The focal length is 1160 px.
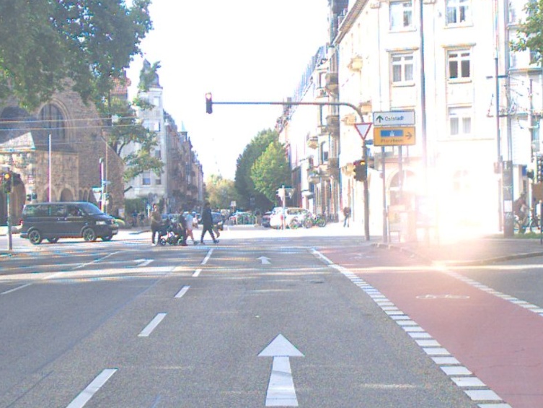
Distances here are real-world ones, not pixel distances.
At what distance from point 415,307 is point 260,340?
455 centimetres

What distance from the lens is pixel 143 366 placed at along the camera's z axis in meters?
11.3

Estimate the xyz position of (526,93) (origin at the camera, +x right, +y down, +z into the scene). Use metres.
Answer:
(14.29, -5.88, 64.59)

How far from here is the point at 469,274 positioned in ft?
80.5

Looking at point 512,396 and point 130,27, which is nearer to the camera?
point 512,396

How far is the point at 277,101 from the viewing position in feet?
160

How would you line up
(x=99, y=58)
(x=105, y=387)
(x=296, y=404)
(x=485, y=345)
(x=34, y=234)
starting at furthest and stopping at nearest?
(x=34, y=234)
(x=99, y=58)
(x=485, y=345)
(x=105, y=387)
(x=296, y=404)

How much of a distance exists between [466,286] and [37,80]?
33.1 meters

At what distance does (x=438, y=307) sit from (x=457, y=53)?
61.8 metres

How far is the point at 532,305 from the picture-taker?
17.4 meters

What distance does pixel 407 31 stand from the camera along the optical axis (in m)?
78.4

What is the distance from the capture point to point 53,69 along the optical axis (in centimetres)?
5228

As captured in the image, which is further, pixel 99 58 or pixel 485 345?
pixel 99 58

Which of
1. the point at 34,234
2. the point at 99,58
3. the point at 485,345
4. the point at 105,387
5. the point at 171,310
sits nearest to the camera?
the point at 105,387

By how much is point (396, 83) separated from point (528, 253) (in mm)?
48056

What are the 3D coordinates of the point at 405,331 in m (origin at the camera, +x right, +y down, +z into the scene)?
(1.65, 1.49, 14.30)

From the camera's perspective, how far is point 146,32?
4631 cm

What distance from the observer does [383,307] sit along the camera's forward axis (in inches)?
688

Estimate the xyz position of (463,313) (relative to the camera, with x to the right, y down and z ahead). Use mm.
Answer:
(2728, 1474, 16491)

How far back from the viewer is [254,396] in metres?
9.60

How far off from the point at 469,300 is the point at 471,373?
7.84m

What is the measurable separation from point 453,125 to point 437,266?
168 feet

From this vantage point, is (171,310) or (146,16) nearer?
(171,310)
